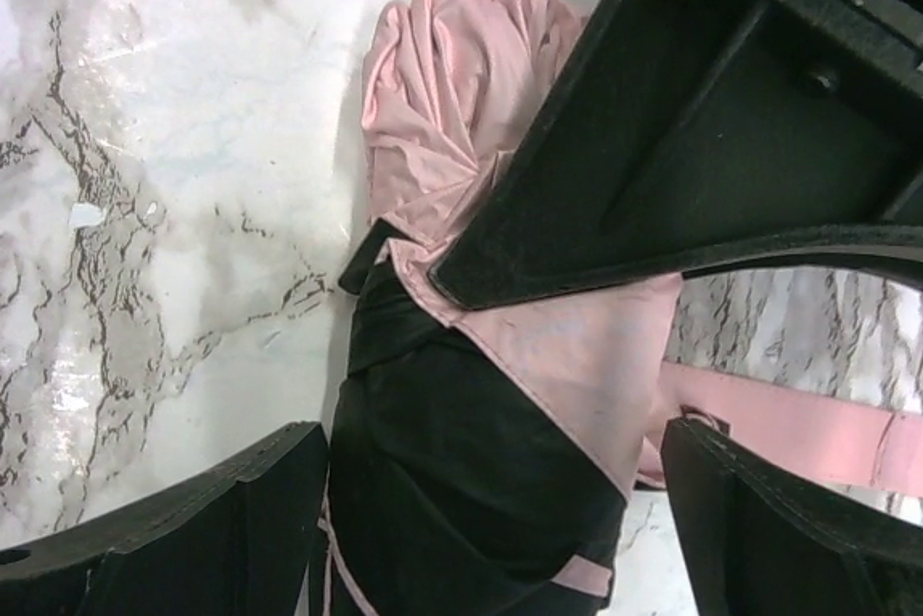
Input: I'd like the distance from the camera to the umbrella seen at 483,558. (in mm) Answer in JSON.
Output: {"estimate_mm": 132}
